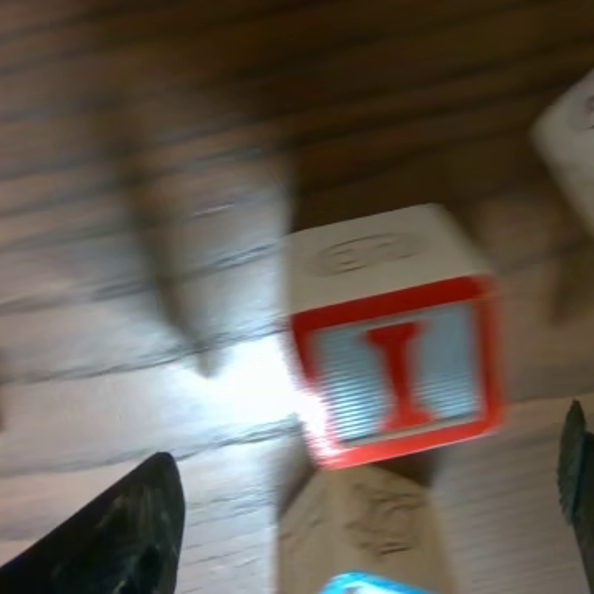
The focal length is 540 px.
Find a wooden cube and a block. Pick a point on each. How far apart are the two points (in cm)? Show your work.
Wooden cube: pixel (360, 542), depth ≈ 10.6 cm
Block: pixel (390, 281), depth ≈ 7.6 cm
Gap across the image ≈ 5.1 cm
Depth gap = 10.6 − 7.6 = 3.0 cm
Total distance = √(gap across the image² + depth gap²) = √(5.1² + 3.0²) = 5.9 cm
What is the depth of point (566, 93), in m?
0.094
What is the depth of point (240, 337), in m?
0.109
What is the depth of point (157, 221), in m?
0.096
